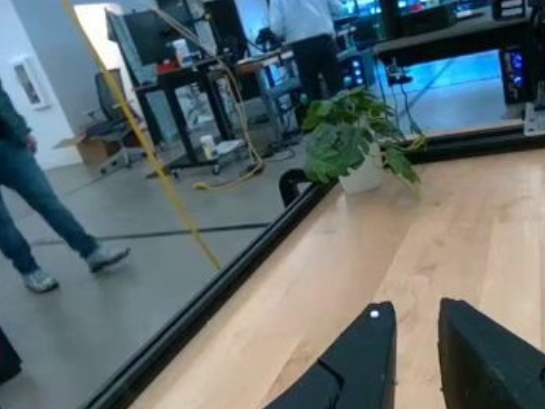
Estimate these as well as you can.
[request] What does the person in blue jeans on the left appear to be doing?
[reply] Standing or walking
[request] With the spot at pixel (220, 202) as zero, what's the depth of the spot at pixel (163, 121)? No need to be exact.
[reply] ~1160 millimeters
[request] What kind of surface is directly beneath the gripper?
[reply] It is a light wooden tabletop with a black edge along its side.
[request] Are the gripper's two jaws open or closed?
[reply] Open
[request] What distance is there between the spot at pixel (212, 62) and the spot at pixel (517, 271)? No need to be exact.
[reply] ~3825 millimeters
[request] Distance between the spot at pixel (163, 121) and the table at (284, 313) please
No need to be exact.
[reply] ~4335 millimeters
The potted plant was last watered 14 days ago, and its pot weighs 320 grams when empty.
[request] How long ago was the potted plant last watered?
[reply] 14 days ago
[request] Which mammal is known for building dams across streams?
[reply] The beaver
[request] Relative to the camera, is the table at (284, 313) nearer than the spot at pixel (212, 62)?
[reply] yes
